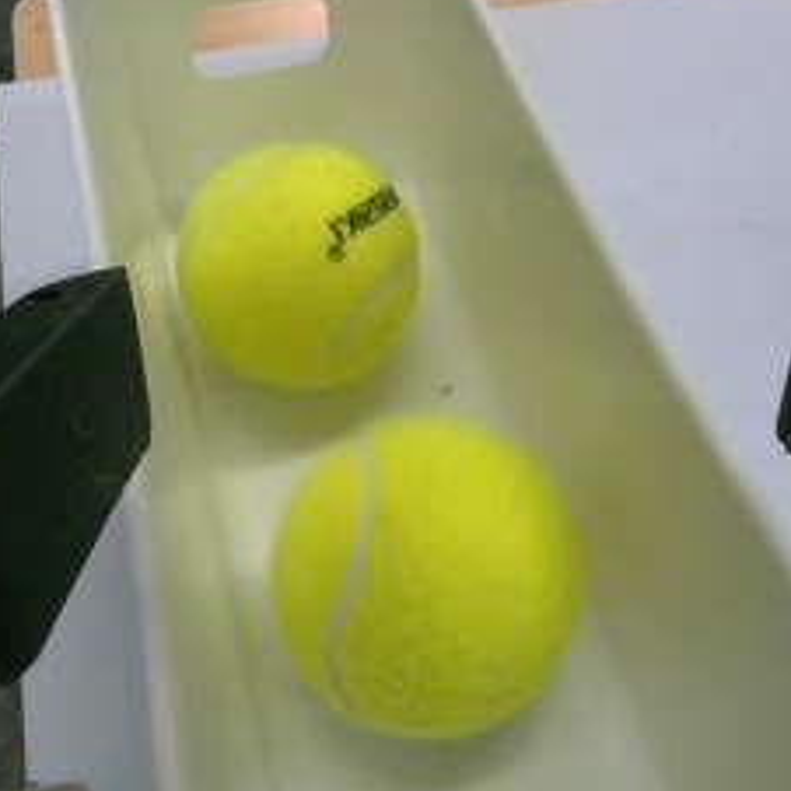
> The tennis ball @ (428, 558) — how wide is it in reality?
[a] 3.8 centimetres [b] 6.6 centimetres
[b] 6.6 centimetres
